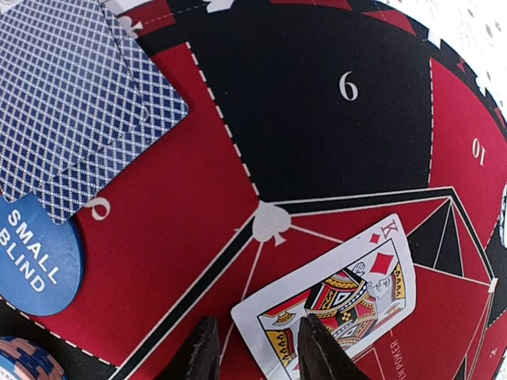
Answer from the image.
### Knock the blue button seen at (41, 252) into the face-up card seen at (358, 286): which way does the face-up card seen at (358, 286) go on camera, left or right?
Right.

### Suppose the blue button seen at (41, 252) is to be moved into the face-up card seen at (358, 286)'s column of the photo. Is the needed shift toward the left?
No.

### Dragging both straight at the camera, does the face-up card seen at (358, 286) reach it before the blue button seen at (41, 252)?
No.

